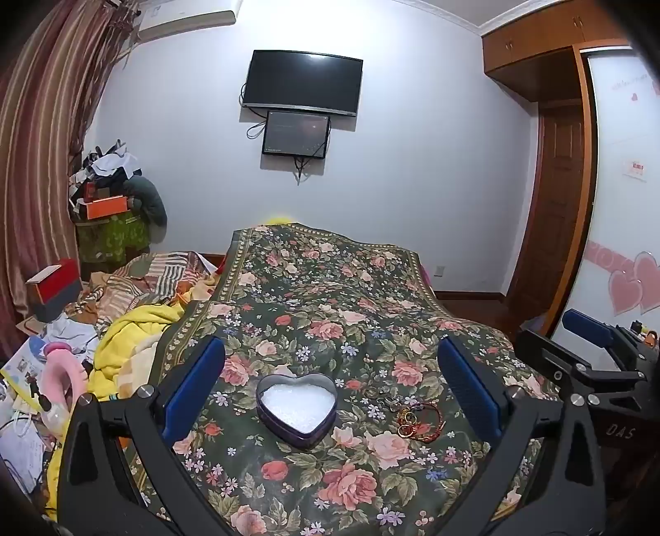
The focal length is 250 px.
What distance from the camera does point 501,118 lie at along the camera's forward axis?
1.522m

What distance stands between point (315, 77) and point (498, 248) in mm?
2038

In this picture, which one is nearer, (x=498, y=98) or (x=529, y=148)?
(x=498, y=98)

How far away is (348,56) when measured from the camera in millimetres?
1285

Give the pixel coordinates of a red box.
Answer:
(54, 285)

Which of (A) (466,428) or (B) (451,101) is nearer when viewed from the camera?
(A) (466,428)

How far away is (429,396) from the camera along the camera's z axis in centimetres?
31.1

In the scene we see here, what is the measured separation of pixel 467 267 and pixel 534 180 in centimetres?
106.6

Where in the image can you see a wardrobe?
(553, 173)

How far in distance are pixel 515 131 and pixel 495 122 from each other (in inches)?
11.05

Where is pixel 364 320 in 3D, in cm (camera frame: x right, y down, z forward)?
(6.2, 10.2, 46.7)

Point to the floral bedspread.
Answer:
(330, 297)

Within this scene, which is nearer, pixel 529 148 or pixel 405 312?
pixel 405 312

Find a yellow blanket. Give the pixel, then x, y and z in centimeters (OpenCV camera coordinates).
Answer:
(128, 342), at (-39.1, 14.8, 35.7)

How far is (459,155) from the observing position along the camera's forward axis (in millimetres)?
1616

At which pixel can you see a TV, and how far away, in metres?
[303,83], 1.285 metres

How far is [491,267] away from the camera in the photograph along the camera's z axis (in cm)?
201.6

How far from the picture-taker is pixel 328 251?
959 mm

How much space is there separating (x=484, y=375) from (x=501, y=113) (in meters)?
2.418

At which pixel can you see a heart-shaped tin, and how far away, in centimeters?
(296,408), 26.1 centimeters

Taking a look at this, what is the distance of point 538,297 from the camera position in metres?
1.577

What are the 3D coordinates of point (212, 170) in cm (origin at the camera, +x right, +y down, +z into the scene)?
(-78.5, -63.1, 147.0)

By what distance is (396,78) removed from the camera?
1370 mm
